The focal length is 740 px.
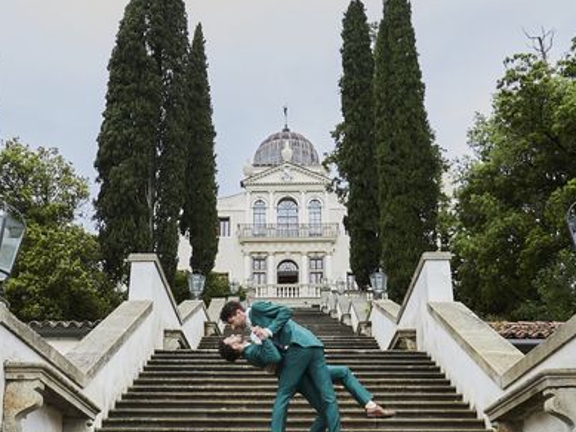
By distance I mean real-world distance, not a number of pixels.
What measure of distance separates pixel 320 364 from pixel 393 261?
56.4 ft

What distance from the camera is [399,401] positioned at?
757cm

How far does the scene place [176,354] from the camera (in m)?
9.69

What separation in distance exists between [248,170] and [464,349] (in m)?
52.1

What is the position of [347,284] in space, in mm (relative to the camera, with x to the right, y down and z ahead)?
(3565, 4143, 44241)

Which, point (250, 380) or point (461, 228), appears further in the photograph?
point (461, 228)

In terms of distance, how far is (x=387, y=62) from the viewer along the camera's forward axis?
2540 centimetres

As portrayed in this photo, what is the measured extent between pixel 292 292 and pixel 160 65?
21.4 m

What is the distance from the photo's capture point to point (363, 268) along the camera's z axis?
2722cm

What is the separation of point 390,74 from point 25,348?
20955mm

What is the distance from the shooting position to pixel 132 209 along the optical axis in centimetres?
2357

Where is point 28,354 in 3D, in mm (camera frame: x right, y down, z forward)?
(-1949, 1042, 5563)

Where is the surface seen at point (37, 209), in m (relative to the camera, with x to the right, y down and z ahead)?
(-9.71, -0.26, 28.77)

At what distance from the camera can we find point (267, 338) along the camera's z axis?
5.35 m

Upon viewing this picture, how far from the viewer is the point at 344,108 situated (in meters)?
29.7

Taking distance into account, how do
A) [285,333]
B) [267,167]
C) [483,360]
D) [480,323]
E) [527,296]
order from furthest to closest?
[267,167]
[527,296]
[480,323]
[483,360]
[285,333]

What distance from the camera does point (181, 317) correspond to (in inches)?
528

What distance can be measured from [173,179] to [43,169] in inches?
302

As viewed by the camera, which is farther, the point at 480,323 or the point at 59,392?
the point at 480,323

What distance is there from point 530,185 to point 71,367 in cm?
1691

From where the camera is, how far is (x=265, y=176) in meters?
53.2

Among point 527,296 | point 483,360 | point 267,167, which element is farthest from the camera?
point 267,167

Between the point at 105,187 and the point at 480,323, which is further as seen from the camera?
the point at 105,187
